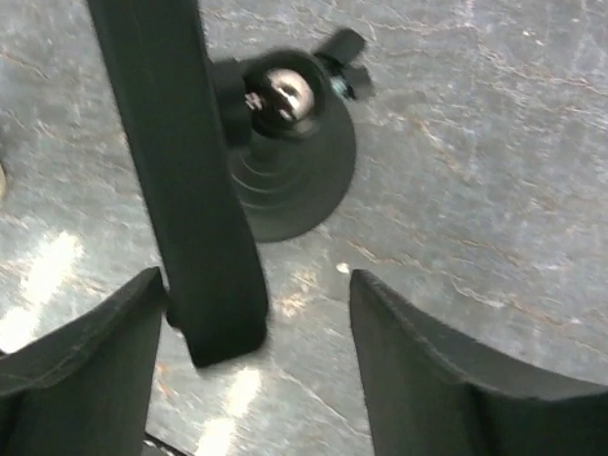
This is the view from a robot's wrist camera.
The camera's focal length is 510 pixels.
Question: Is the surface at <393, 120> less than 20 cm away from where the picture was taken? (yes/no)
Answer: no

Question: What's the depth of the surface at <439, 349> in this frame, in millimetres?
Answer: 89 mm

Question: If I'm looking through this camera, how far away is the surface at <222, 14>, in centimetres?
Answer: 30.7 cm

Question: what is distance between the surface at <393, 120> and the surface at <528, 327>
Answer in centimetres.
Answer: 16.0 cm

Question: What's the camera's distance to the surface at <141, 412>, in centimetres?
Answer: 11.7 cm

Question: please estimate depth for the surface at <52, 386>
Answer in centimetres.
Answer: 6.8 cm

